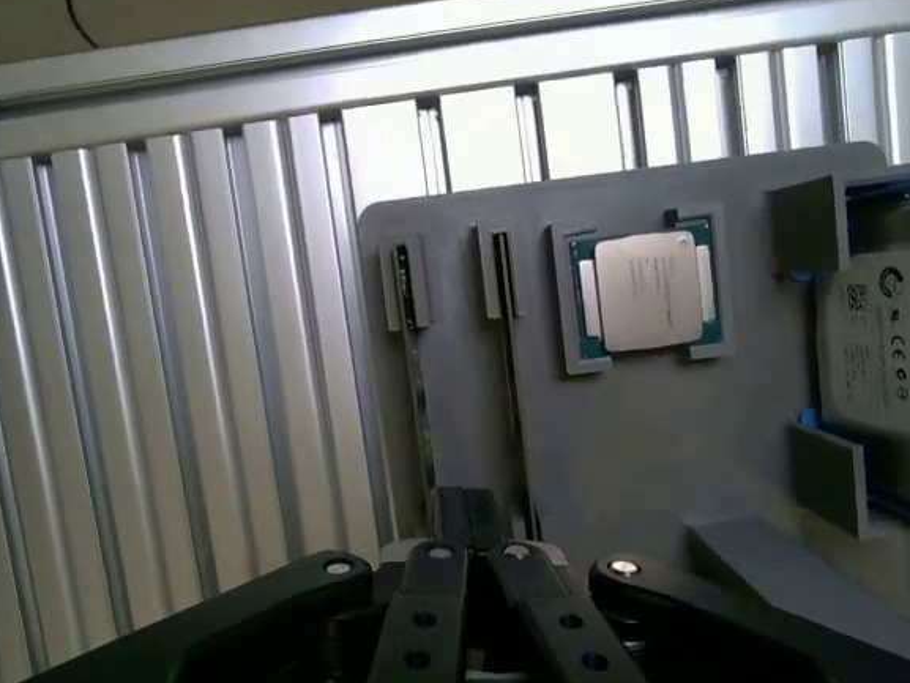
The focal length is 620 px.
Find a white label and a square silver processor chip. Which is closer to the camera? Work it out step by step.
White label: pixel (871, 308), depth ≈ 20.8 cm
Square silver processor chip: pixel (647, 273), depth ≈ 23.0 cm
Compare the depths: 20.8 < 23.0
Closer to the camera: white label
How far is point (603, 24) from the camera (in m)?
0.246
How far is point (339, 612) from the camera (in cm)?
10.0
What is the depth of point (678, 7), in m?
0.246
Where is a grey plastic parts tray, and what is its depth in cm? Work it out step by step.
Position in the image: (633, 447)
Edges: (379, 400), (812, 346)
Size in the image = sqrt((812 - 379)^2 + (400 - 346)^2) = 436 px
Real size ≈ 17.5 cm
Distance from the camera = focal length * real size / size in the image = 620 * 17.5 / 436 = 24.9 cm
